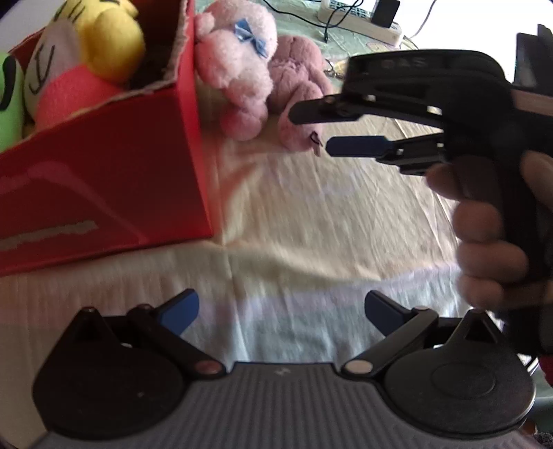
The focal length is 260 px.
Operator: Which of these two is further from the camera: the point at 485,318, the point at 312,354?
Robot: Of the point at 485,318 and the point at 312,354, the one sitting further away is the point at 312,354.
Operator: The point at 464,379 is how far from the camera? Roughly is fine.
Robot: Seen from the camera, the point at 464,379 lies at a depth of 46 mm.
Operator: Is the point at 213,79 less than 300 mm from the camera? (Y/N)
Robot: Y.
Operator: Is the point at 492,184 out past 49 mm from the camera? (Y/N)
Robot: Y.
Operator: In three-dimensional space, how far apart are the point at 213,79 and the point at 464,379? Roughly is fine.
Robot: A string stretched from the point at 213,79 to the point at 464,379 would measure 193 mm.
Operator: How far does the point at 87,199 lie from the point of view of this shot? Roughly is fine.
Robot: Seen from the camera, the point at 87,199 lies at a depth of 96 mm.
